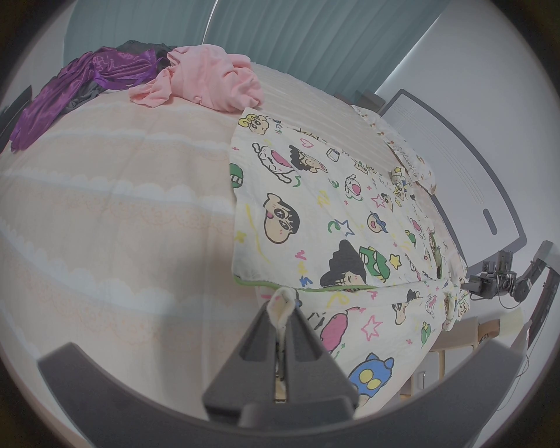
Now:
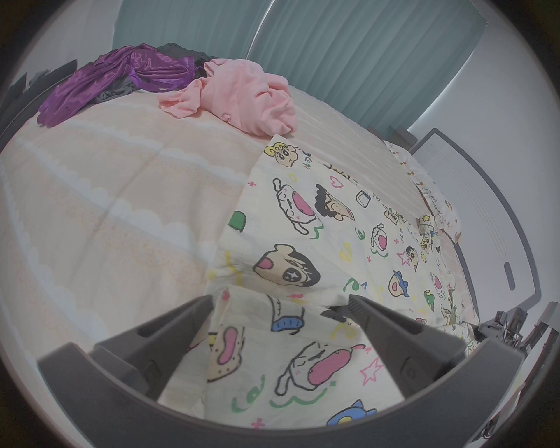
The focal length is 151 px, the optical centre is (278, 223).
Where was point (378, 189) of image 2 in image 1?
[347, 147]
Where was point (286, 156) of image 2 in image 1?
[258, 125]
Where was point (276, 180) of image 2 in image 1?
[254, 144]
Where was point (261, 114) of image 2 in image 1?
[230, 91]
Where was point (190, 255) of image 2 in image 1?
[195, 209]
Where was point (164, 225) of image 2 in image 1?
[166, 191]
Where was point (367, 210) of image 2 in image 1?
[338, 163]
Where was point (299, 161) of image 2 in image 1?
[270, 128]
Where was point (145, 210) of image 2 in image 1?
[146, 183]
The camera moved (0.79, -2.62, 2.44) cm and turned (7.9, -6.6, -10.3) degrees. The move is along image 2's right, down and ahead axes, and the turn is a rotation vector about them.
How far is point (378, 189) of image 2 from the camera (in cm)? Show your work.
In image 1: (347, 147)
Lens distortion: too large to triangulate
Estimated depth ≈ 28.7 cm
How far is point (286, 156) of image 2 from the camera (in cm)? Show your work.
In image 1: (258, 125)
Lens distortion: too large to triangulate
Estimated depth ≈ 19.0 cm
